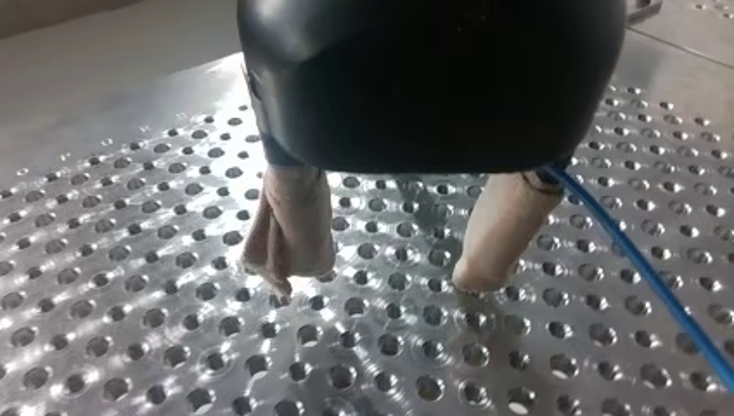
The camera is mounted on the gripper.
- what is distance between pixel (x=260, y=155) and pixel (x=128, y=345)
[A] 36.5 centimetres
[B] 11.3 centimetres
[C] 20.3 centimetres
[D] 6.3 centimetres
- [B]
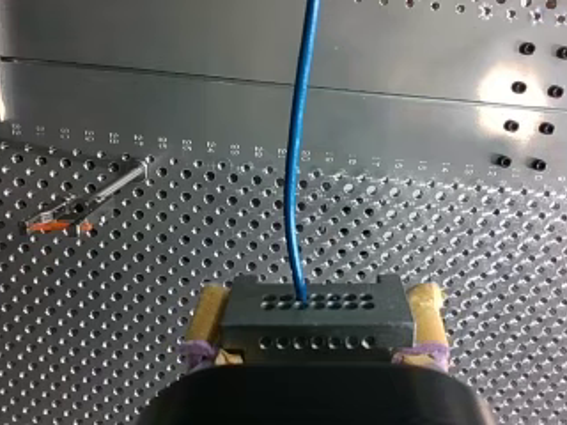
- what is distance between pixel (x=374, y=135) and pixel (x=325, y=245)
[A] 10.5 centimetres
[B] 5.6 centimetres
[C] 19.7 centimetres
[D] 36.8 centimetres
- [A]
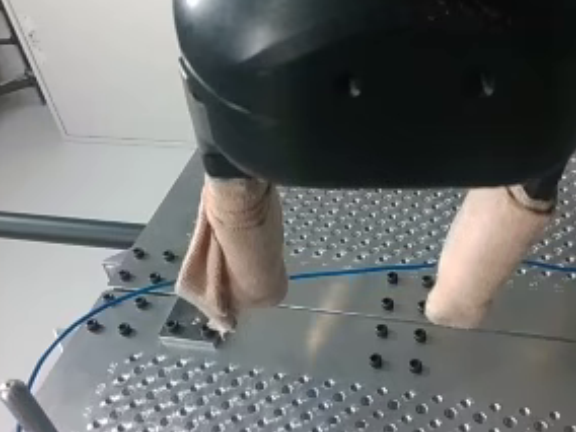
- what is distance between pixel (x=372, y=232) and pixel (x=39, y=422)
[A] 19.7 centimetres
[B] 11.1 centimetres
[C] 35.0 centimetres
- [C]
